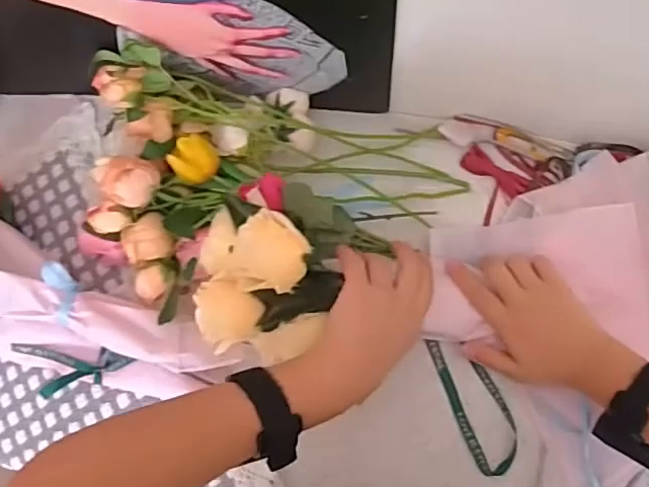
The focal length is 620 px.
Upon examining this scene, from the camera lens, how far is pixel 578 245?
20.86 inches

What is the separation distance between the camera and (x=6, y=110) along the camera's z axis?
0.631 metres

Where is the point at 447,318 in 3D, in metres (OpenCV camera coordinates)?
(0.106, 0.063, 0.526)

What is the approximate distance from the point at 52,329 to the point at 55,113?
0.827 ft

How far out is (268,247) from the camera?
17.82 inches

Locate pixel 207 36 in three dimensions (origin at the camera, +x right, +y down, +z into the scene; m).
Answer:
(-0.096, -0.175, 0.494)

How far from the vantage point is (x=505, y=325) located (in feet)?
1.623

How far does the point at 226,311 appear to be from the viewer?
0.465 meters

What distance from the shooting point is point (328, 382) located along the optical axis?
0.413 m

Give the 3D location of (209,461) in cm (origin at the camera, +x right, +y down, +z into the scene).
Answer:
(-7.1, 13.5, 36.5)

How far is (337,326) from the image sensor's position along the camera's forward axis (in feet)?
1.445

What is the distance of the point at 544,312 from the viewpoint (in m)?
0.470

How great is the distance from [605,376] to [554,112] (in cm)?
25.4

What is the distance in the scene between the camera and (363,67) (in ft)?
1.669
